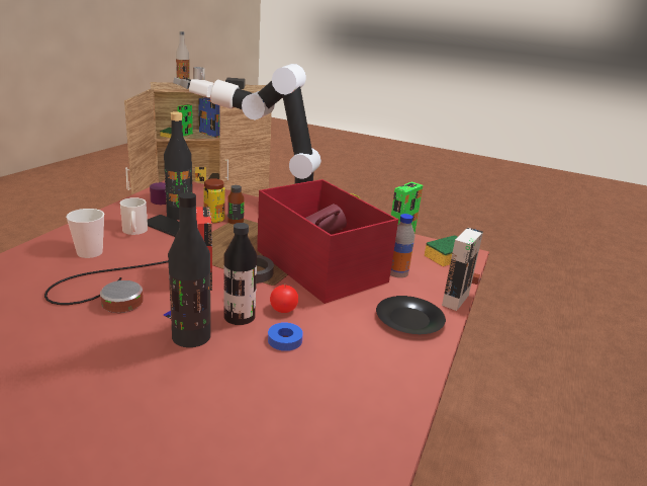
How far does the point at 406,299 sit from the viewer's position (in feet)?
4.181

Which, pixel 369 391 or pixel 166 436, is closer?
pixel 166 436

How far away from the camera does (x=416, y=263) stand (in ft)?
4.814

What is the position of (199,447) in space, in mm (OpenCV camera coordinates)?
(-191, 315, 851)

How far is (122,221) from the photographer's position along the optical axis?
1481mm

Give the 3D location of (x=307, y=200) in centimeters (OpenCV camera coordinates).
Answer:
(-4.2, -11.4, 149.1)

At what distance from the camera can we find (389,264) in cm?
133.5

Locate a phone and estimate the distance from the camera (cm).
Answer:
[164, 225], 153.8 cm

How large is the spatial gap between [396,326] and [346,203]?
0.392 m

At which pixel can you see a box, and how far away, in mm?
(462,268), 1225 mm

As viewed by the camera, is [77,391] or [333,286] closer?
[77,391]

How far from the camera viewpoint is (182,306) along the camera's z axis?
1.028 meters

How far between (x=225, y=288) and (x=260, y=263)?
0.258m

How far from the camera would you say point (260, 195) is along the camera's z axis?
1385 millimetres

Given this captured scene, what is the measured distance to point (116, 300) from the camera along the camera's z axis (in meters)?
1.138

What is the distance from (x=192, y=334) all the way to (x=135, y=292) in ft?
0.646

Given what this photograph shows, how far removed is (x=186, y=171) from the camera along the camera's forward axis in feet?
5.064

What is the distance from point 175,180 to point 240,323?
57.3 centimetres

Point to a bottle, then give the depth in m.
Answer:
(402, 247), 1.352 m
